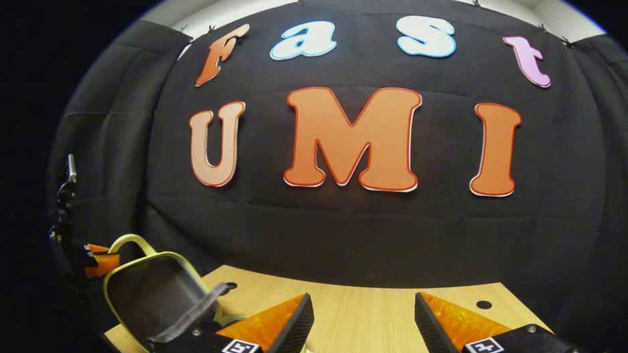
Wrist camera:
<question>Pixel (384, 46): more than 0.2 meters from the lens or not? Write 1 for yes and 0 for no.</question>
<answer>1</answer>
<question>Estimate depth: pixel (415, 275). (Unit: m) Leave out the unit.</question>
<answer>0.525</answer>
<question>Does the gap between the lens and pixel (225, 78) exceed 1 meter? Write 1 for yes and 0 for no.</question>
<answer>0</answer>
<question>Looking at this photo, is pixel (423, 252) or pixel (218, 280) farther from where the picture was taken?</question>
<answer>pixel (218, 280)</answer>
